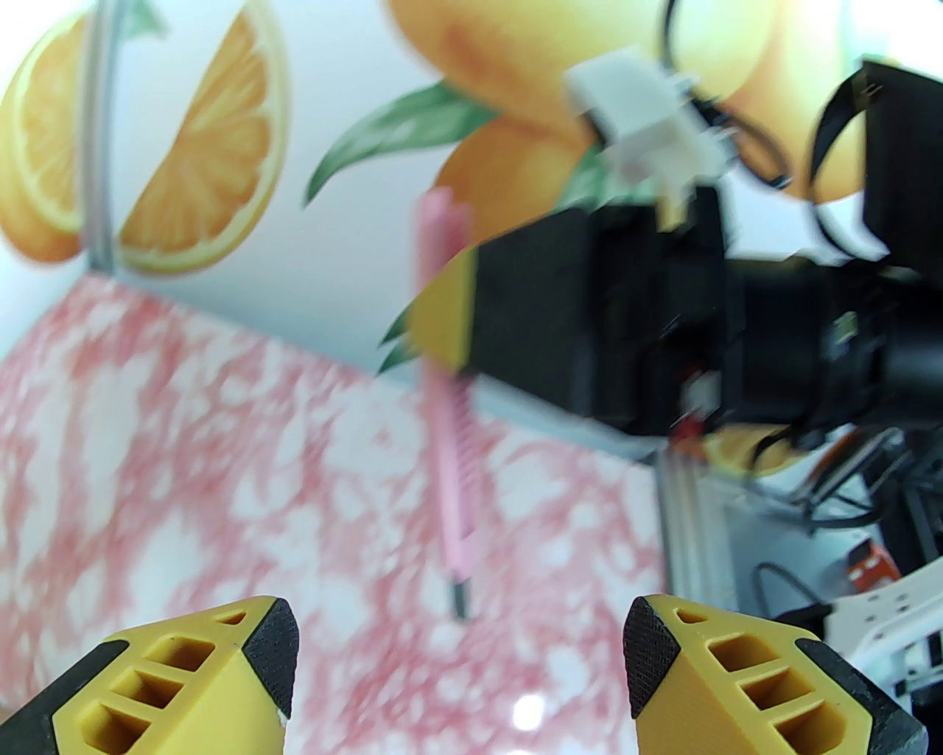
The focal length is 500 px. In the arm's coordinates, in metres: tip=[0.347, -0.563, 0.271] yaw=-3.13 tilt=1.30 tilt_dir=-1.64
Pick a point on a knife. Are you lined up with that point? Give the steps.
Knife: pixel (453, 502)
Going straight down, the gripper lands at: (324, 723)
Offset right in the picture: about 0.019 m
Offset up in the picture: about 0.056 m
Picture right, in the arm's axes = (cos(yaw), sin(yaw)) = (cos(-3.13), sin(-3.13)) = (-1.000, -0.012)
Picture up, in the arm's axes = (-sin(yaw), cos(yaw)) = (0.012, -1.000)
Move = offset right * picture right + offset up * picture up = 0.019 * (-1.000, -0.012) + 0.056 * (0.012, -1.000) = (-0.018, -0.056) m
New position = tip + move = (0.347, -0.563) + (-0.018, -0.056) = (0.329, -0.619) m
Distance to move = sqrt((-0.018)^2 + (-0.056)^2) = 0.059 m
Lined up (within 0.02 m)? 0.059 >= 0.02, so no
